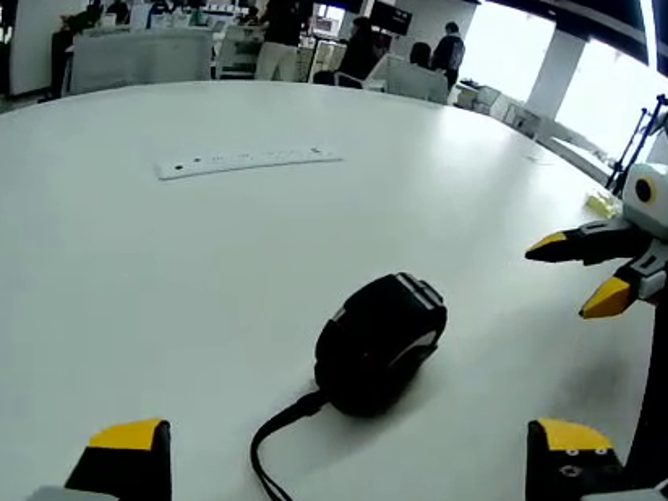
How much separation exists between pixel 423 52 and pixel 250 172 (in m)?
3.47

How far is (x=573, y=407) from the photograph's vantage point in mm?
239

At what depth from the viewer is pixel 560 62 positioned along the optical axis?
390.3 cm

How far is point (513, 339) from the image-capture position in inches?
11.83

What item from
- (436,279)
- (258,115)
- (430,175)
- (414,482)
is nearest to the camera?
(414,482)

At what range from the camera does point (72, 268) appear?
9.65 inches

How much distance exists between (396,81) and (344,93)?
1.616 feet

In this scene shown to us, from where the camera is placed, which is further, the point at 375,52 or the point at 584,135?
the point at 584,135

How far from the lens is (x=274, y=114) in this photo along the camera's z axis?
695mm

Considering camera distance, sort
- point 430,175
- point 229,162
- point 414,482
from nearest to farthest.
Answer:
point 414,482
point 229,162
point 430,175

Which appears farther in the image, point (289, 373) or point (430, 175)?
point (430, 175)

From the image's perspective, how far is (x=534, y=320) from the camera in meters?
0.33

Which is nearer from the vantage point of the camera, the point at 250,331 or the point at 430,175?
the point at 250,331

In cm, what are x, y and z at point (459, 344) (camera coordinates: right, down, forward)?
(11.1, 8.3, 28.2)

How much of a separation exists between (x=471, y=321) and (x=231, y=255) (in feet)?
0.78

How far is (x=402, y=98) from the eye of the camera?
52.32 inches

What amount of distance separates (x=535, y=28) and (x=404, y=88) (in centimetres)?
485.8

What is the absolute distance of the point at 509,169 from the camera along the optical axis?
84.6cm

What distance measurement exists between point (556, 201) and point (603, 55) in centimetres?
510.4

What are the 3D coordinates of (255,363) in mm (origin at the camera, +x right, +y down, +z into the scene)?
(-56, 78, 226)

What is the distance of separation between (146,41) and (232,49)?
7.730 ft

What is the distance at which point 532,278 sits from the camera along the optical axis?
1.325 ft

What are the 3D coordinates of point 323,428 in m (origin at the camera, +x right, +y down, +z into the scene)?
(-0.009, 0.113, 0.198)
